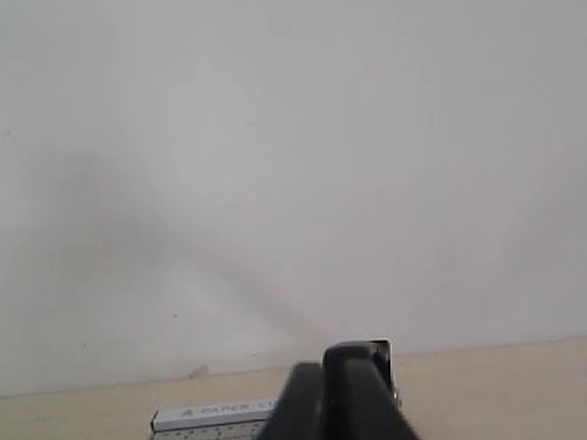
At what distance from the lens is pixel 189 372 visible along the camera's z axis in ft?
2.37

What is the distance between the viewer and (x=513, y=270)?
2.122 feet

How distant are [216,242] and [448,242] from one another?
0.21m

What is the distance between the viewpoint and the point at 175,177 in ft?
2.17

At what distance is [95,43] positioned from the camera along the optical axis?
2.072 feet

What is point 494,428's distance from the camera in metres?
0.55

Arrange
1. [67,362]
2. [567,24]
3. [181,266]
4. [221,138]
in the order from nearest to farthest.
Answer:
[567,24]
[221,138]
[181,266]
[67,362]

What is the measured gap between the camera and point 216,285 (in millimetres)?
690

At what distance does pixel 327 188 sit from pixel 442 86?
5.24 inches

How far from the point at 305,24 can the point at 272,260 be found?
0.21 meters

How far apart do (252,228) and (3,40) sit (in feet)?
0.87

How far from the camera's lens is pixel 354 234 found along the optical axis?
2.150 feet

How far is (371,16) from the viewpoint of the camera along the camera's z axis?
0.59 metres

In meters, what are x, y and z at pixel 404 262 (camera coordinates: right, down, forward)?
(0.101, 0.038, 0.657)

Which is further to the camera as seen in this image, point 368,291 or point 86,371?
point 86,371

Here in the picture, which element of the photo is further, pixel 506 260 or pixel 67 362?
pixel 67 362

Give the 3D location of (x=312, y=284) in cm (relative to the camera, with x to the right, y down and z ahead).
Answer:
(1.8, 6.0, 67.7)

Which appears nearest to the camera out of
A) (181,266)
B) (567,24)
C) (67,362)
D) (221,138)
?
(567,24)

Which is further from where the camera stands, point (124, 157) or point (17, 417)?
point (17, 417)

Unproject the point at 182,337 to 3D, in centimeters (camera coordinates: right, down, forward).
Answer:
(-10.7, 11.3, 71.2)

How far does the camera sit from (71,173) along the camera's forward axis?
2.208ft

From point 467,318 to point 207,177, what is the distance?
0.27 metres

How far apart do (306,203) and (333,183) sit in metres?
0.03
